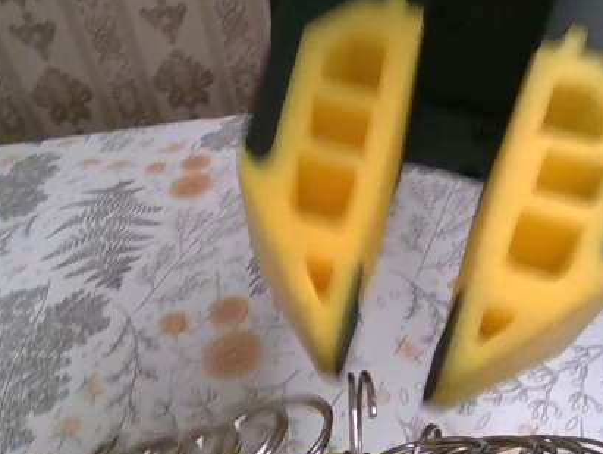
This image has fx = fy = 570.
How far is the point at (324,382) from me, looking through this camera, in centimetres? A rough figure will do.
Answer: 34 centimetres, roughly.
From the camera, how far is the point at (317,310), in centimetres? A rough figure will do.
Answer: The point at (317,310) sits about 9 centimetres away.
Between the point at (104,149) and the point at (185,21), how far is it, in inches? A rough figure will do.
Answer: Roughly 6 inches.
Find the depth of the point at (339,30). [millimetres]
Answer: I'd estimate 105 millimetres.
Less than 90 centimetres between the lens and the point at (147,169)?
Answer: yep
